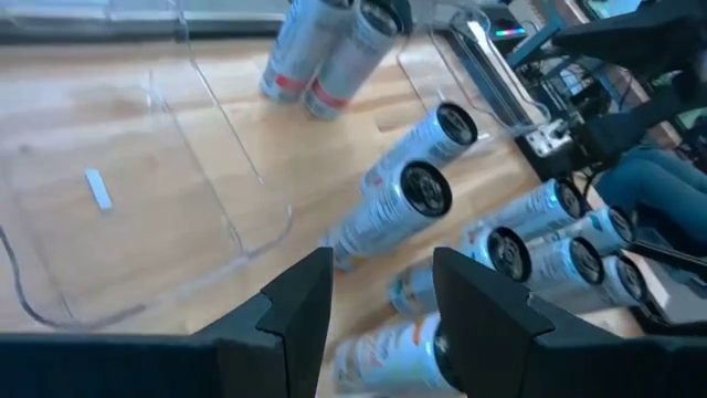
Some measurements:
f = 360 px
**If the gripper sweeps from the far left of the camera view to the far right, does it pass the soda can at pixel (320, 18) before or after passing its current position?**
before

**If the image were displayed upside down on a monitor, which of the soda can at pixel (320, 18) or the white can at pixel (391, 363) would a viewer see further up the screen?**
the white can

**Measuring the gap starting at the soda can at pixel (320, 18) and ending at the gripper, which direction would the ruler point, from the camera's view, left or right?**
right

